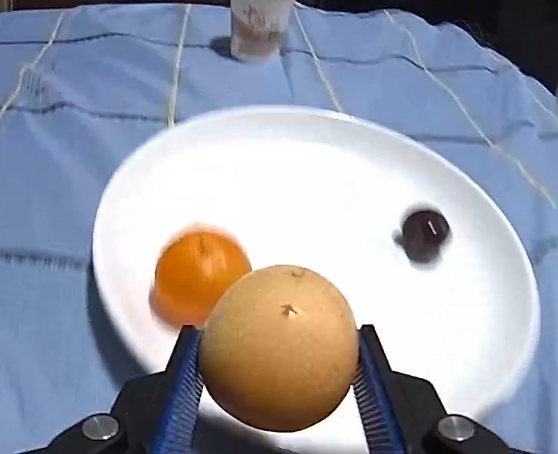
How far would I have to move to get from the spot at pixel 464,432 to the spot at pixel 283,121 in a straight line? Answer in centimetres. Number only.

29.2

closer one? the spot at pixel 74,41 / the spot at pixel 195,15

spot at pixel 74,41

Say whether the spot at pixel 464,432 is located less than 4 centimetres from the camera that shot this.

no

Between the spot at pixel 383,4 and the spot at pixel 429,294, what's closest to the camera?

spot at pixel 429,294

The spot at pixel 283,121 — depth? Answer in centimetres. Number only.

34.0

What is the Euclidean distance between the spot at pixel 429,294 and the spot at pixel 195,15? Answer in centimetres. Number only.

46.5

